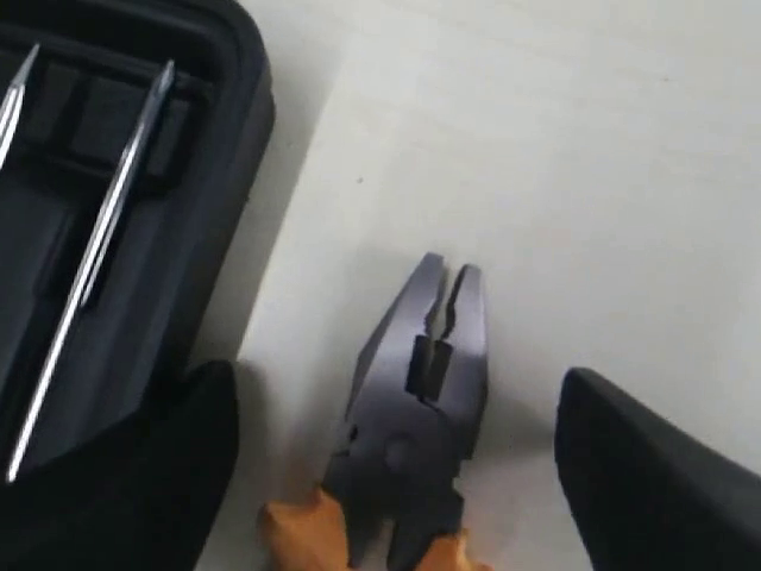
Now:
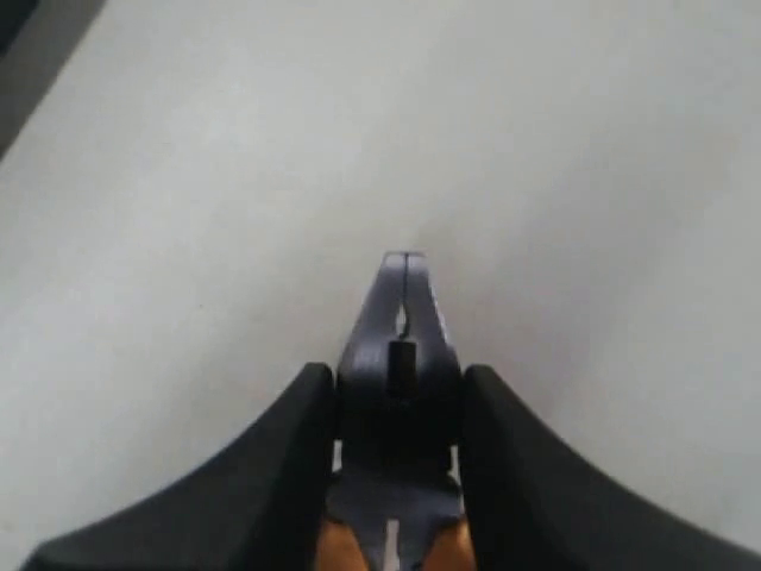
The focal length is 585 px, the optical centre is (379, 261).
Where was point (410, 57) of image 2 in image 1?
[549, 290]
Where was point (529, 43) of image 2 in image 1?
[663, 239]
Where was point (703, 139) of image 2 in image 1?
out of view
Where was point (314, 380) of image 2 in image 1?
on the gripper
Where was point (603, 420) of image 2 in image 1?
out of view
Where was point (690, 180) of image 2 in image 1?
out of view
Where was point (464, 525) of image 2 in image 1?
on the gripper
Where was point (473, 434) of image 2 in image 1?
on the gripper
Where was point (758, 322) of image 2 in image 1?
out of view
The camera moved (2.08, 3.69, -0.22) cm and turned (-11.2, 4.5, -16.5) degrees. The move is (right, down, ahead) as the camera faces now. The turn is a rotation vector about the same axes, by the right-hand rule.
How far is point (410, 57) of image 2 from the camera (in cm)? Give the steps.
In image 1: (549, 290)
Lens distortion: small
Without the rotation = (549, 290) rotated by (11.2, -4.5, 16.5) degrees = (502, 217)
Parallax in y = 217 - 57 = 160 px
Pixels from centre = 217 - 261 = -44 px
Depth = (focal length × move down - pixels from centre × move ahead) / parallax = (585 × 3.69 - (-44) × (-0.22)) / 160 = (2158.65 - 9.68) / 160 = 2148.97 / 160 = 13.4 cm
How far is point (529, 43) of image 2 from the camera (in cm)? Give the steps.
In image 1: (663, 239)
Lens distortion: small
Without the rotation = (663, 239) rotated by (11.2, -4.5, 16.5) degrees = (623, 201)
Parallax in y = 201 - 43 = 158 px
Pixels from centre = 201 - 261 = -60 px
Depth = (focal length × move down - pixels from centre × move ahead) / parallax = (585 × 3.69 - (-60) × (-0.22)) / 158 = (2158.65 - 13.2) / 158 = 2145.45 / 158 = 13.6 cm
